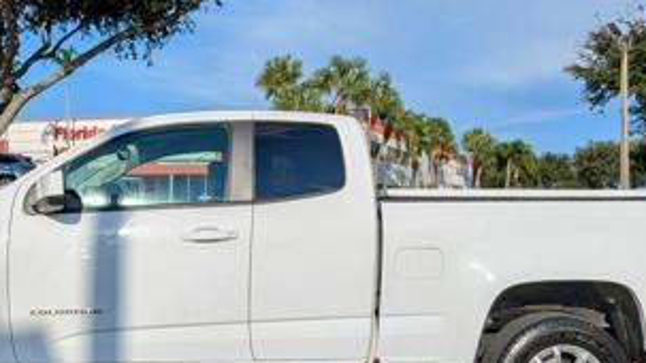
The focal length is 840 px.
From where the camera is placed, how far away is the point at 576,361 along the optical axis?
4.89m

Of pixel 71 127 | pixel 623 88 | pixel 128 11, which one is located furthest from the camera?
pixel 71 127

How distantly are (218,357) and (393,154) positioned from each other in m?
62.2

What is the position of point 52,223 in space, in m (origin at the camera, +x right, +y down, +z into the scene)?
(-1.47, 0.23, 4.46)

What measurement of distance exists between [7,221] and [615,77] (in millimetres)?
34174

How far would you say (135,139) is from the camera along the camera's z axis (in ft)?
15.7

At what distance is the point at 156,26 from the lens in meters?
22.1

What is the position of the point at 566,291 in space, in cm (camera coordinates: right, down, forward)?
(139, 63, 509)

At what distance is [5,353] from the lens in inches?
174

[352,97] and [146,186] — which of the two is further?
[352,97]

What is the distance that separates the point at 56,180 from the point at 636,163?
5583 centimetres

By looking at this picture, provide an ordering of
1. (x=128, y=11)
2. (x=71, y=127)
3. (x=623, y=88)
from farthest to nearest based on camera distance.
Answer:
1. (x=71, y=127)
2. (x=623, y=88)
3. (x=128, y=11)

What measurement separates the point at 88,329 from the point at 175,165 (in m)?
1.04

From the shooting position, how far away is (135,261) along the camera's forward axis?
4470 mm

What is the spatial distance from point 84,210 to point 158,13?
18.0 m

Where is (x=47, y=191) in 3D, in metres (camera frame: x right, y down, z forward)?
(-1.49, 0.05, 4.44)

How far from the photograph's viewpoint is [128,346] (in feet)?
14.7

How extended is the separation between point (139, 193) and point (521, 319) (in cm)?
226

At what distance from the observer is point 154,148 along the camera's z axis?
481cm

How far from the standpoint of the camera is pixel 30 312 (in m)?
4.41

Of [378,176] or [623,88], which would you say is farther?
[623,88]

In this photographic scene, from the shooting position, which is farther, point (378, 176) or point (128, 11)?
point (128, 11)

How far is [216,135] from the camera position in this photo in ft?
15.9
